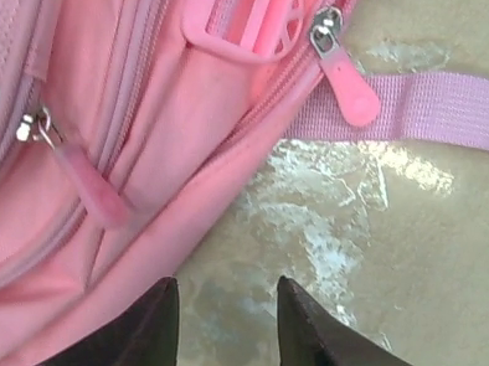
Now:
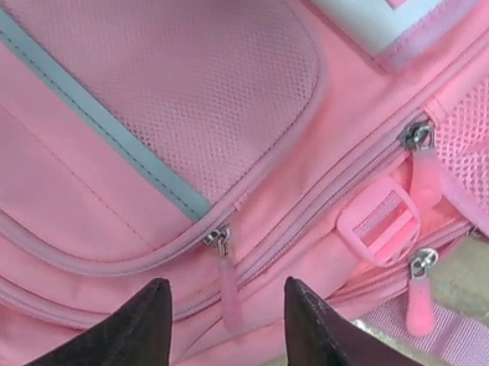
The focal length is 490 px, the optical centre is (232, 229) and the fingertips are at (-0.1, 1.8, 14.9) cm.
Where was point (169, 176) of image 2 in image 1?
out of view
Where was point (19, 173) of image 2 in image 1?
out of view
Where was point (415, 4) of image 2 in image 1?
out of view
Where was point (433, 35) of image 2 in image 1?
out of view
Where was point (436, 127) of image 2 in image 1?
out of view
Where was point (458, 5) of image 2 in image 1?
out of view
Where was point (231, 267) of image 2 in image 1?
[79, 153]
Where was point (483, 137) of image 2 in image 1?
out of view
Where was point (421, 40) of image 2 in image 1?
out of view
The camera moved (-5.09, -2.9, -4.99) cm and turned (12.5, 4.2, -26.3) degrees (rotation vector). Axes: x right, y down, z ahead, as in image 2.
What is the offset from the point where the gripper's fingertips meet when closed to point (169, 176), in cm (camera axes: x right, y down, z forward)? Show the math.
Match in image 1: out of view, so can't triangulate
Depth by eye ≈ 19.1 cm
Right of the camera = (x − centre x) × depth / focal length = (169 − 232) × 19.1 / 490 = -2.5 cm
Down from the camera = (y − centre y) × depth / focal length = (176 − 229) × 19.1 / 490 = -2.1 cm
From the fingertips = (right, down, depth) − fingertips = (-2.5, -2.1, 19.1) − (-0.1, 1.8, 14.9) = (-2.4, -3.9, 4.2) cm
Between the fingers? no
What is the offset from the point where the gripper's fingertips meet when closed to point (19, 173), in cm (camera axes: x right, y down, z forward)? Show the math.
Match in image 1: out of view, so can't triangulate
Depth by eye ≈ 18.6 cm
Right of the camera = (x − centre x) × depth / focal length = (19 − 232) × 18.6 / 490 = -8.1 cm
Down from the camera = (y − centre y) × depth / focal length = (173 − 229) × 18.6 / 490 = -2.1 cm
From the fingertips = (right, down, depth) − fingertips = (-8.1, -2.1, 18.6) − (-0.1, 1.8, 14.9) = (-8.0, -3.9, 3.7) cm
Between the fingers? no
